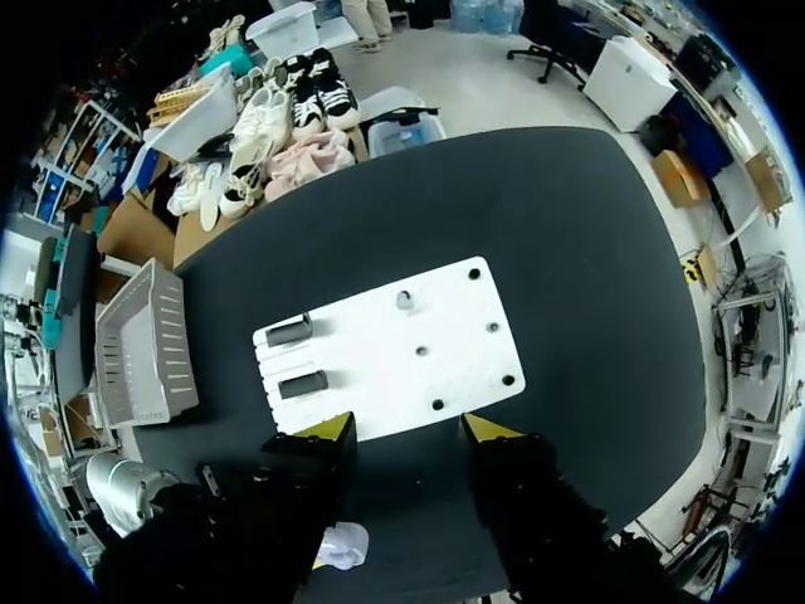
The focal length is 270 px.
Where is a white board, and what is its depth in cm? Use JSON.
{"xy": [367, 342], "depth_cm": 28.6}
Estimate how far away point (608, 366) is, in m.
0.268
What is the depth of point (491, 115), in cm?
115.7
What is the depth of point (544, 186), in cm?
30.0
